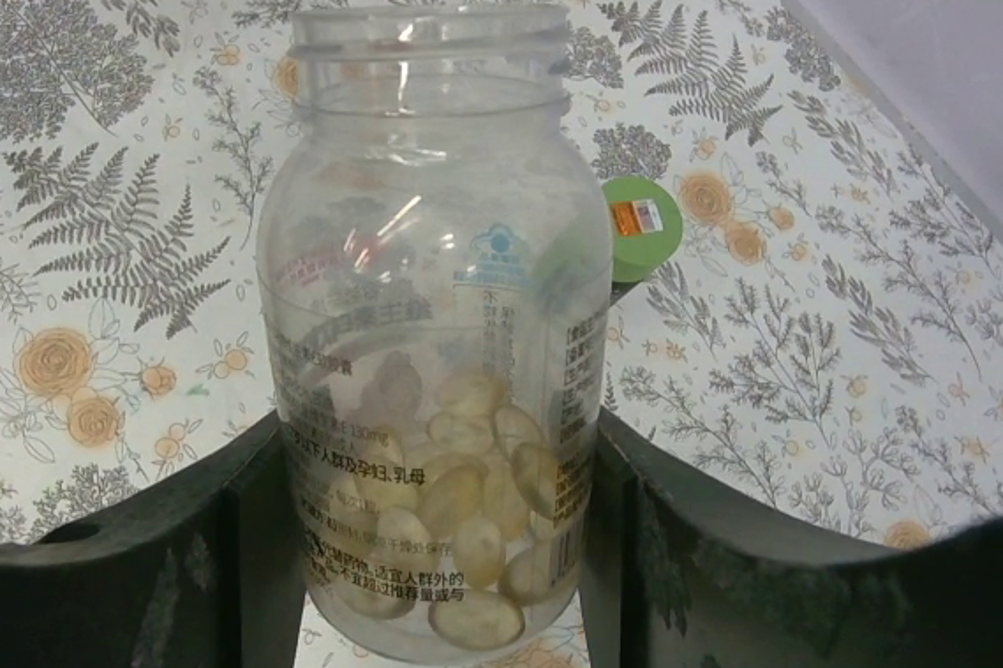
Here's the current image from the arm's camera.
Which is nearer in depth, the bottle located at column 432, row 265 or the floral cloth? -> the bottle
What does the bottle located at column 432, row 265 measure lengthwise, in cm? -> 9.1 cm
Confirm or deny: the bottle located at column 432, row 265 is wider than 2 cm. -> yes
